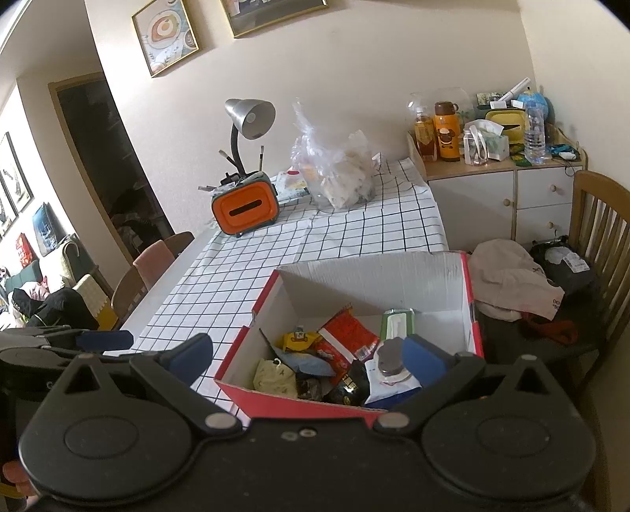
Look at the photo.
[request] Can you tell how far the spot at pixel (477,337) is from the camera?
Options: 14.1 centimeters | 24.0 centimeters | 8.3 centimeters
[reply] 24.0 centimeters
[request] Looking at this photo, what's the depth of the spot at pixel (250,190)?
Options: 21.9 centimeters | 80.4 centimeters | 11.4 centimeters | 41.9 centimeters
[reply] 80.4 centimeters
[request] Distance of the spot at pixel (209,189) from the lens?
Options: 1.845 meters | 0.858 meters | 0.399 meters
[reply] 0.858 meters
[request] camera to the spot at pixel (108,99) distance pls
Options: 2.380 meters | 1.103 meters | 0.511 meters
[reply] 2.380 meters
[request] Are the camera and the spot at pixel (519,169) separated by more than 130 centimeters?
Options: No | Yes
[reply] No
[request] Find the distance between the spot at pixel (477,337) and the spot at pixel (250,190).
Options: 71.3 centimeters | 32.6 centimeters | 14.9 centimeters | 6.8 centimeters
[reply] 71.3 centimeters
